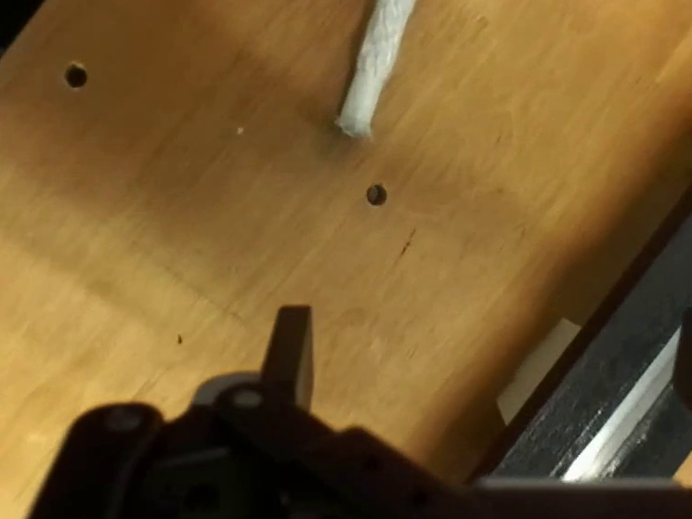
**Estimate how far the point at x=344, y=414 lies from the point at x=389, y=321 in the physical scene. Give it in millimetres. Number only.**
49

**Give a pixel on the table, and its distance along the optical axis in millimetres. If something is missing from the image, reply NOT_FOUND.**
x=219, y=227, 296 millimeters

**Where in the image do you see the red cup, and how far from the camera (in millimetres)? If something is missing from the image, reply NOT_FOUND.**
NOT_FOUND

